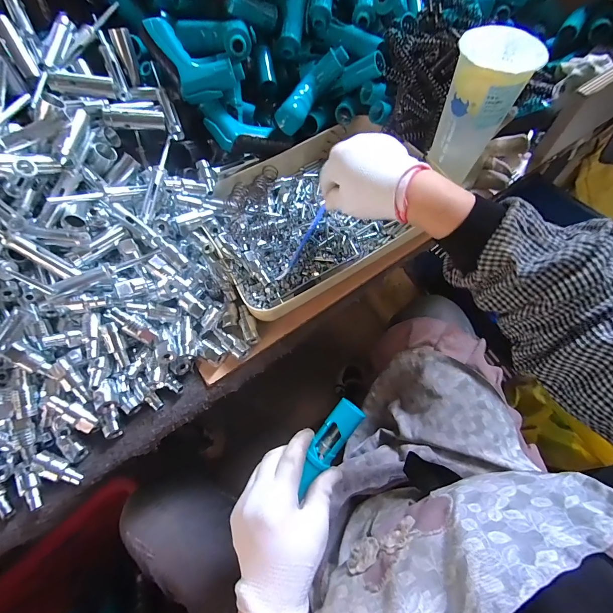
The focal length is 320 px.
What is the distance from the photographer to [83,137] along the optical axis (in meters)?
0.38

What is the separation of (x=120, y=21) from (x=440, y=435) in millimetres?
750

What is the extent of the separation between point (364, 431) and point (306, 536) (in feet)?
1.18

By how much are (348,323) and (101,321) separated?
742 mm

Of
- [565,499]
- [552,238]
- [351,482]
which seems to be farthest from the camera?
[351,482]

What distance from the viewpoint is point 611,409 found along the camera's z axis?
23.3 centimetres

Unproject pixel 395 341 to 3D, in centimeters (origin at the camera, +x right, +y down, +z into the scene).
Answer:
(16.6, 6.6, 60.2)

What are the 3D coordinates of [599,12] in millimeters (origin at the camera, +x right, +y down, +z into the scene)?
(541, -543, 593)

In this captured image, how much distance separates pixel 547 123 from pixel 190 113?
524 mm

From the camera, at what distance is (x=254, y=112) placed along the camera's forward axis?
1.604 feet

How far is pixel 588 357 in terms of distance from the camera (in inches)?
10.12

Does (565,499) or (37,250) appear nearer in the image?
(565,499)

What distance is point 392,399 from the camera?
1.918 feet

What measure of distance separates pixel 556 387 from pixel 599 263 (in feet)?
0.37

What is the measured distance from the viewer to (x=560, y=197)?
633 mm

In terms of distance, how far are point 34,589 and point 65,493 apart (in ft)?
2.02

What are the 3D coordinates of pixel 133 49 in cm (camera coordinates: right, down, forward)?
(-23.7, -35.2, 43.9)

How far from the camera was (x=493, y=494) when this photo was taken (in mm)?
250

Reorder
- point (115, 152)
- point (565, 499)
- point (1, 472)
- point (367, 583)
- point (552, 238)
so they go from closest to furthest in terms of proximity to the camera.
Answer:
1. point (565, 499)
2. point (367, 583)
3. point (552, 238)
4. point (1, 472)
5. point (115, 152)

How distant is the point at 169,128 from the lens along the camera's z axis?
16.55 inches

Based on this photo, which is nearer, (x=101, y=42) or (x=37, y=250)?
(x=37, y=250)

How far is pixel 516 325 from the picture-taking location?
32.0 cm

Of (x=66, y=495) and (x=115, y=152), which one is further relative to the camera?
(x=115, y=152)
